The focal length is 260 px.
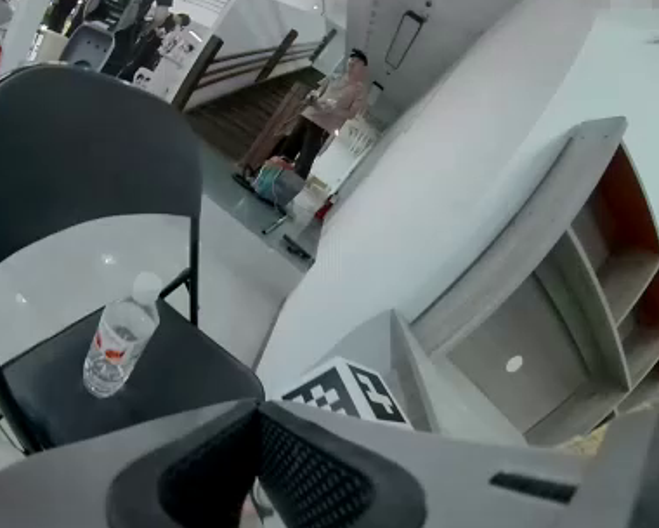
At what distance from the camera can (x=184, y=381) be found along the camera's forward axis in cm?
41.2

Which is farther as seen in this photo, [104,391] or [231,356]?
[231,356]

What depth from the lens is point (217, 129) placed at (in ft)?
11.662

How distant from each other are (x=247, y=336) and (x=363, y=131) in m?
3.875

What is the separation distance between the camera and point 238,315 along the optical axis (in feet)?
4.504

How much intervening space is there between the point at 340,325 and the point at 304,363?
0.509ft

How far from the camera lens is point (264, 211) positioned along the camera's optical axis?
2429mm

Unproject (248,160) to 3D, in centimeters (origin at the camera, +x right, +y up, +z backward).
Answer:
(-103.9, 142.1, -330.0)

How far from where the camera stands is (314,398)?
7.24 inches

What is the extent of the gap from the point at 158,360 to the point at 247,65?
5156 mm

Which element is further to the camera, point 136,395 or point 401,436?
point 136,395

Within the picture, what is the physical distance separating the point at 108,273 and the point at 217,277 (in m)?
0.663

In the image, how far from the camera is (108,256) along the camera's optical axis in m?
1.016

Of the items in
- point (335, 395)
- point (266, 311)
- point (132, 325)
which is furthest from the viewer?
point (266, 311)

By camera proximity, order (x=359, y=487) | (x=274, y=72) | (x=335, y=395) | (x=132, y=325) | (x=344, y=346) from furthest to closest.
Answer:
(x=274, y=72) → (x=344, y=346) → (x=132, y=325) → (x=335, y=395) → (x=359, y=487)

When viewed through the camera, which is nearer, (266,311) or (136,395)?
(136,395)

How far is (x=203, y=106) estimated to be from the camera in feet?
11.905

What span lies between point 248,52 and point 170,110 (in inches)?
191.64

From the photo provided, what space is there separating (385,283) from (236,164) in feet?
10.859

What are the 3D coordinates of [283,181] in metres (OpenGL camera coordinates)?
(-0.451, 0.860, -2.627)

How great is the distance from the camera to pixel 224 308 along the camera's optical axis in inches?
52.73

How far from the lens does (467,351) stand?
624 mm

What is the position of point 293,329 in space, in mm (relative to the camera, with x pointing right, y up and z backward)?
(-146, -280, -1094)
